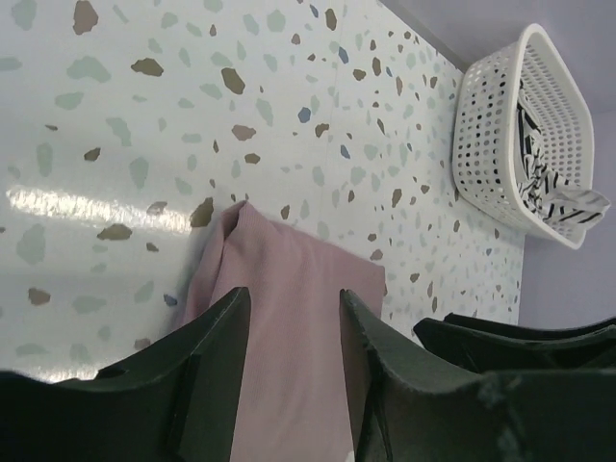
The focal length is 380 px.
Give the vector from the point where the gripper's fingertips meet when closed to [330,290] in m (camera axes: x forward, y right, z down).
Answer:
(0.202, 0.023, 0.028)

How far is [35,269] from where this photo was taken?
20.2 centimetres

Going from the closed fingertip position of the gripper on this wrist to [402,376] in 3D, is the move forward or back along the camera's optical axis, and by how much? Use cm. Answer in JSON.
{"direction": "back", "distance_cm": 8.2}

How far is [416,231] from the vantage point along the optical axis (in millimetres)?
445

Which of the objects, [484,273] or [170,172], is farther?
[484,273]

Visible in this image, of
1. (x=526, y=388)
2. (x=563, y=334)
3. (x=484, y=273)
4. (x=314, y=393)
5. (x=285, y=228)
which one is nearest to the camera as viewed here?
(x=526, y=388)

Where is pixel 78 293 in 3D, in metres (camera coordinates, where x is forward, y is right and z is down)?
(0.216, -0.137, 0.034)

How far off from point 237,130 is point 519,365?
25.1cm

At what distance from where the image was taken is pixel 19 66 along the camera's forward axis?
0.195 m

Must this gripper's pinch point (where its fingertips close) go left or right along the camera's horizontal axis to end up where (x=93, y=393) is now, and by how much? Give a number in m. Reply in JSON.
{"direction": "left", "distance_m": 0.016}

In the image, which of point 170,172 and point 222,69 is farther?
point 222,69

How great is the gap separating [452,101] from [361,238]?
25.3cm

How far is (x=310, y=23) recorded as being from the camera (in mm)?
327

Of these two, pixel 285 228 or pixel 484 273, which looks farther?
pixel 484 273

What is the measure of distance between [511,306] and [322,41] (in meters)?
0.546

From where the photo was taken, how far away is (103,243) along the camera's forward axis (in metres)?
0.224

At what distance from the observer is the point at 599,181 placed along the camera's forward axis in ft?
2.131

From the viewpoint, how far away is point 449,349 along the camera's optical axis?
26.5cm

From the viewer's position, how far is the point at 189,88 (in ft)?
0.842

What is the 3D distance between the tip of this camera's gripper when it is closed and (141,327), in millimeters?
142

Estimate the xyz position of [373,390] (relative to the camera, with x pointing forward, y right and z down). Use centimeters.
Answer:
(7.0, 1.1, 2.9)

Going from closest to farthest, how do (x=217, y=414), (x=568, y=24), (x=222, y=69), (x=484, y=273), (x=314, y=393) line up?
(x=217, y=414)
(x=222, y=69)
(x=314, y=393)
(x=568, y=24)
(x=484, y=273)

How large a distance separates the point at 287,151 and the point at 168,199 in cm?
10.9

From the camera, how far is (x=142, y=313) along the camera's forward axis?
240mm

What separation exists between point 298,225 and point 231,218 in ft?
0.256

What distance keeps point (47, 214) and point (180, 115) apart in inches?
4.01

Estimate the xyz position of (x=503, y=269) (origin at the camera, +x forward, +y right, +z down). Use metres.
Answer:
(0.620, 0.315, 0.060)
